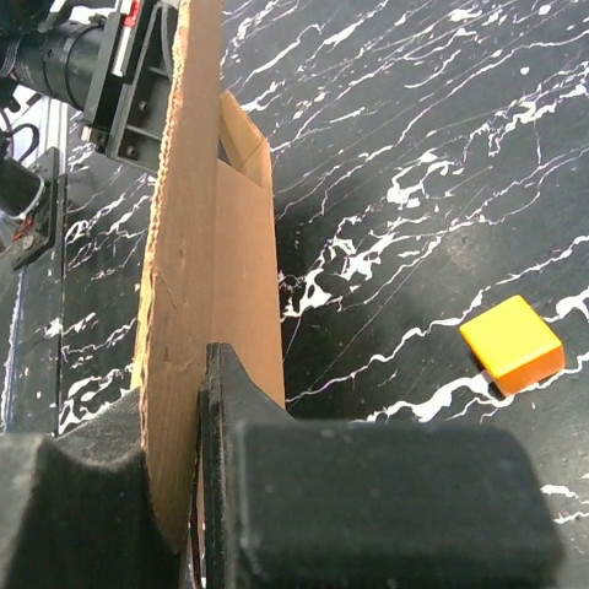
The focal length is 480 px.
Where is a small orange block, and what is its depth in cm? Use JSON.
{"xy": [518, 350], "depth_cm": 19.9}
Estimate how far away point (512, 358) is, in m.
0.20
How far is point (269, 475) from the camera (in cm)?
3.5
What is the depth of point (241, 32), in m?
0.51
